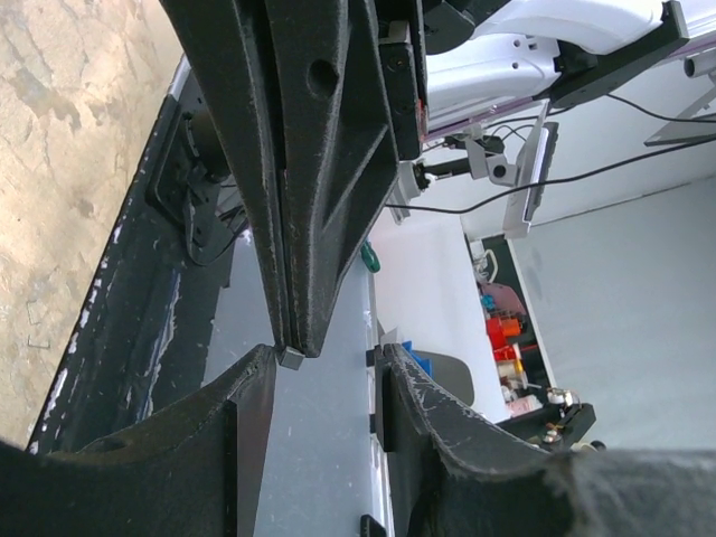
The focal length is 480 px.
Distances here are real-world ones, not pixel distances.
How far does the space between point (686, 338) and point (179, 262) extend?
299.6 cm

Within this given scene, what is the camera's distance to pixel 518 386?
268.8 centimetres

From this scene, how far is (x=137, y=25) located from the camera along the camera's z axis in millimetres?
417

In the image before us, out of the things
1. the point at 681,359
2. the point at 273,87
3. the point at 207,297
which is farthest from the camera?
the point at 681,359

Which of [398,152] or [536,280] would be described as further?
[536,280]

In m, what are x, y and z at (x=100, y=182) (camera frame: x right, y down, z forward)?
(-0.178, -0.059, 0.329)

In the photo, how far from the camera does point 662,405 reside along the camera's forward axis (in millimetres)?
2521

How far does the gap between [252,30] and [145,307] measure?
0.26 m

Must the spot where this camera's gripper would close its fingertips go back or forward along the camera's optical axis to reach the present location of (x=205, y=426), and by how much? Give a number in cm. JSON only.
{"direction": "back", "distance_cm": 6.7}

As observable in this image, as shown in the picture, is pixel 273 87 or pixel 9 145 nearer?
pixel 273 87

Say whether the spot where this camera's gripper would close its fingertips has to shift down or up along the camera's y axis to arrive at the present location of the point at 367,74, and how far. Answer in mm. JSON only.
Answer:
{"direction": "up", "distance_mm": 85}

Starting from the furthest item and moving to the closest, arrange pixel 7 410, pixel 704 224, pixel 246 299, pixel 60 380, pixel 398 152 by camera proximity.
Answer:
pixel 704 224 → pixel 246 299 → pixel 60 380 → pixel 7 410 → pixel 398 152

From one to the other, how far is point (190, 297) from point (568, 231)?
3.06 m

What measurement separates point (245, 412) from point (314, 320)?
1.92 inches

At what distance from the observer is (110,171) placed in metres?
0.34

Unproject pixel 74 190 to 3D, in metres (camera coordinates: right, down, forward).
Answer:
(-0.181, -0.050, 0.305)

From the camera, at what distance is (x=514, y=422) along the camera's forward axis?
1.01 meters

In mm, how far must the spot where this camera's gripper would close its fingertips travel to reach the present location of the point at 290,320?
17

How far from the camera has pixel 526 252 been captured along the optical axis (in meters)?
3.06

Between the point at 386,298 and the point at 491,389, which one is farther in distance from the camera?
the point at 386,298

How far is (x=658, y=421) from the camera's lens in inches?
98.24

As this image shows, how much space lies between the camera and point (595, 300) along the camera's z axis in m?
2.84

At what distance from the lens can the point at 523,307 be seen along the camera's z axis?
2.91 metres

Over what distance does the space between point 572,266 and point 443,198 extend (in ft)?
3.14

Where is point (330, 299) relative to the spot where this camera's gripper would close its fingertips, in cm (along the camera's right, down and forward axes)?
(-0.1, -1.6, 0.8)

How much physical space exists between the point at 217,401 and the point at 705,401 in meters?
3.08

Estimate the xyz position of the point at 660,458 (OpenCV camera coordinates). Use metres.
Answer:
(0.021, 0.013, 0.033)
